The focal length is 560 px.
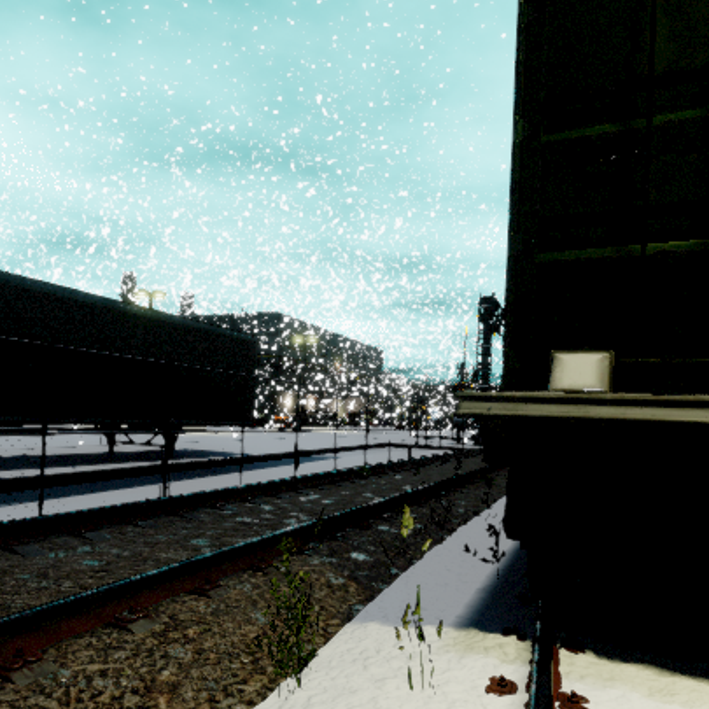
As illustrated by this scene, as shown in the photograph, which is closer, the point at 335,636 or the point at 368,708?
the point at 368,708

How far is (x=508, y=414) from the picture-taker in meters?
2.98

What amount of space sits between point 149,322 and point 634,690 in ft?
41.8

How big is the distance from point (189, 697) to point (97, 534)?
10.6 feet

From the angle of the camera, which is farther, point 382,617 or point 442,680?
point 382,617

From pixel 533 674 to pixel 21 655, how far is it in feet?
7.68

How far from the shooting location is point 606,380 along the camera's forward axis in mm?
2952

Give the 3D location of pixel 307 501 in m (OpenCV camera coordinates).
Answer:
(-0.74, 2.26, 8.24)

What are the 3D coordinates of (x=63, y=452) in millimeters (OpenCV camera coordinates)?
(-7934, 2721, 14463)

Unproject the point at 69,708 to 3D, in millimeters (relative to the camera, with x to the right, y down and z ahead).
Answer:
(-1232, 1529, 2176)

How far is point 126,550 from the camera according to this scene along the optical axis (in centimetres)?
475

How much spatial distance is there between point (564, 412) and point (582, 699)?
1325mm

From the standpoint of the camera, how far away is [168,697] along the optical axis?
2.40 metres

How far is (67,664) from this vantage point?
2.48 metres

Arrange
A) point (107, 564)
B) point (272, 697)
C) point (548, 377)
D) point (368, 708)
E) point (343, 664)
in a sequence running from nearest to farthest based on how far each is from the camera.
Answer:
point (368, 708) → point (272, 697) → point (343, 664) → point (548, 377) → point (107, 564)

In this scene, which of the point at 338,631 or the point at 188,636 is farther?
the point at 338,631

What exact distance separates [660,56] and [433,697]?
357cm

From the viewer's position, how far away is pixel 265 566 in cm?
429

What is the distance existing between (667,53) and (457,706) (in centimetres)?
356

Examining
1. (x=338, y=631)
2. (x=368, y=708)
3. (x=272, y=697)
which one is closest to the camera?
(x=368, y=708)

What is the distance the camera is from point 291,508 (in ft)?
24.7

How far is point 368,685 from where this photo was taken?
2.56 m

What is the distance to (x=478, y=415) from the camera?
304 centimetres
